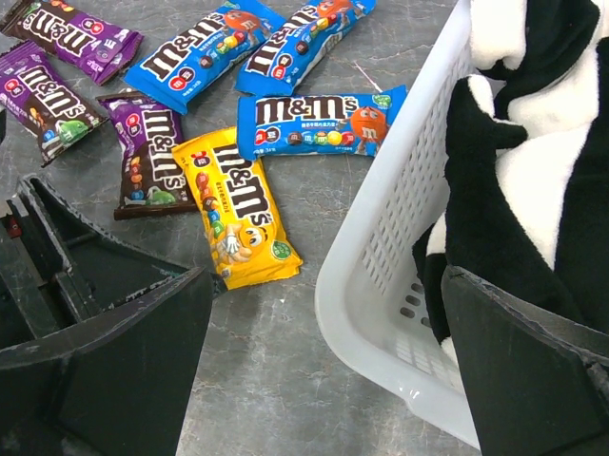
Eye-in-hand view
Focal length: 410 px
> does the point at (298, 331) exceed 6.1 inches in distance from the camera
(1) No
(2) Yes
2
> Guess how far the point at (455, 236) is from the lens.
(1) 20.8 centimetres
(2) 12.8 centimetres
1
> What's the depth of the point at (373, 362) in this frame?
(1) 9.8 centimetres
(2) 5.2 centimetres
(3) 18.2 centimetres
3
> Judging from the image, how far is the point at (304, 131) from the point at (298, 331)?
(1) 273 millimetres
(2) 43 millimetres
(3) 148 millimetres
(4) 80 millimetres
3
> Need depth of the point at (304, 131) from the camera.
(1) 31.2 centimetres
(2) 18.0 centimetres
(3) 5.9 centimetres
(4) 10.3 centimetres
1
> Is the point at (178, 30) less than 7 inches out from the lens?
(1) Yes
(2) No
2
